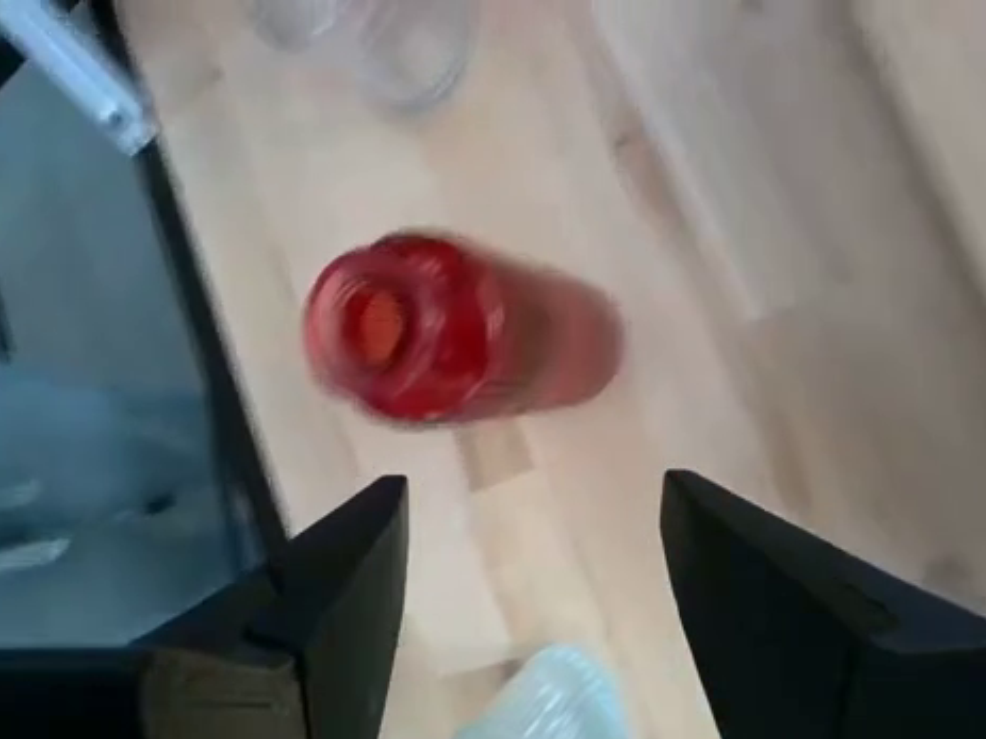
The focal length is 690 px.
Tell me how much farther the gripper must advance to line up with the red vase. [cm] around 5 cm
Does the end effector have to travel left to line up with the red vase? yes
